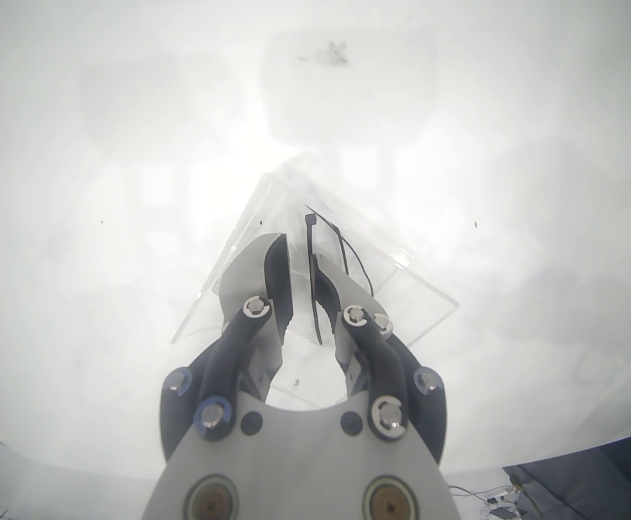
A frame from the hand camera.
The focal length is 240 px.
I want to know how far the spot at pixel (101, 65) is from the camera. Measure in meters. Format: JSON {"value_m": 0.094}
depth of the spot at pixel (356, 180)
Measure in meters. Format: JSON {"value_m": 0.115}
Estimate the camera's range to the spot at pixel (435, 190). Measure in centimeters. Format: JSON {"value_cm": 11.6}
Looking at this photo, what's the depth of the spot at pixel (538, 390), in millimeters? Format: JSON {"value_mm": 192}
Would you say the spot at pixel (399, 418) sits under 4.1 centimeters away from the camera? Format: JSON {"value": false}
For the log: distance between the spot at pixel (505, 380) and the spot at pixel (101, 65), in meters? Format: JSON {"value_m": 0.326}
